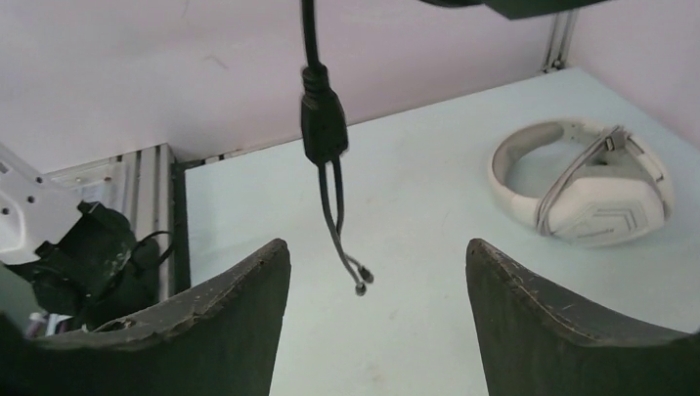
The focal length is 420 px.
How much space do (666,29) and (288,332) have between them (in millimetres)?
655

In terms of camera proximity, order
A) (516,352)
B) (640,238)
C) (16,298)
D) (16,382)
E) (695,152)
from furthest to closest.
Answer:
(695,152) > (16,298) > (640,238) > (516,352) > (16,382)

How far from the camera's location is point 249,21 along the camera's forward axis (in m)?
0.611

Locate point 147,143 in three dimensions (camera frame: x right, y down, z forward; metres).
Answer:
(-0.324, -0.088, 0.696)

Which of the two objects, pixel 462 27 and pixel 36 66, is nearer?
pixel 36 66

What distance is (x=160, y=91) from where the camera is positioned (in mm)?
645

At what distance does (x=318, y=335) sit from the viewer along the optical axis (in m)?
0.438

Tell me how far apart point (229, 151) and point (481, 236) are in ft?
1.509

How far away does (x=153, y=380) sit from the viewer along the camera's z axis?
0.062m

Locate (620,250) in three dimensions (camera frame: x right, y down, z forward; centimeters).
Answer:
(31.2, 6.1, 46.2)

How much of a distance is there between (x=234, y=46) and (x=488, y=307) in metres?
0.611

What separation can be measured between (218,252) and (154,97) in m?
0.281

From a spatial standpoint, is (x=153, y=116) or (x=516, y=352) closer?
(x=516, y=352)

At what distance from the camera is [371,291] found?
466 mm

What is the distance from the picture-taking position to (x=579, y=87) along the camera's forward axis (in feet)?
2.281

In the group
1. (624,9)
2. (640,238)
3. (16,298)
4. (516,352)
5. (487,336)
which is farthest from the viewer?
(624,9)

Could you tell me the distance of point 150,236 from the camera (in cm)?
52.3

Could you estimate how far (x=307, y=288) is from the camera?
1.572 feet

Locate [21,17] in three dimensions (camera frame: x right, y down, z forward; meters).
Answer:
(-0.400, -0.222, 0.539)

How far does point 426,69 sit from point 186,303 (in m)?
0.722

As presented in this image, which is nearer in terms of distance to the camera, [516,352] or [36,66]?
[516,352]

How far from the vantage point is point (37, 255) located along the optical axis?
1.157ft

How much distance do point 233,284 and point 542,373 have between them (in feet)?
0.231
